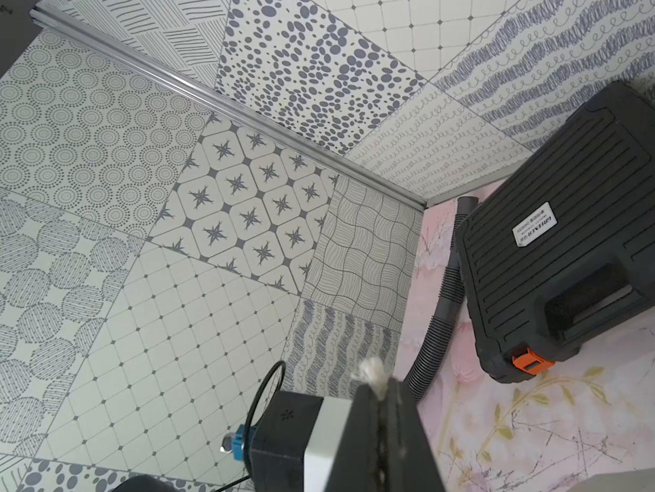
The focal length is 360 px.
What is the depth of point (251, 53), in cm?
69.6
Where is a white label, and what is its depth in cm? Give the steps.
Location: (541, 220)
Opposite edges: (516, 240), (552, 212)
Apparent span = √((552 − 516)² + (240 − 212)²) = 46 px
Actual span ≈ 6.6 cm
Depth = focal length × actual span / apparent span = 360 × 6.6 / 46 = 51.7 cm
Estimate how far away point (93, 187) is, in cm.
70.5
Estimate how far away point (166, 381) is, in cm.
68.8
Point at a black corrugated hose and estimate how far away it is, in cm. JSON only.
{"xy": [421, 376], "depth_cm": 70.7}
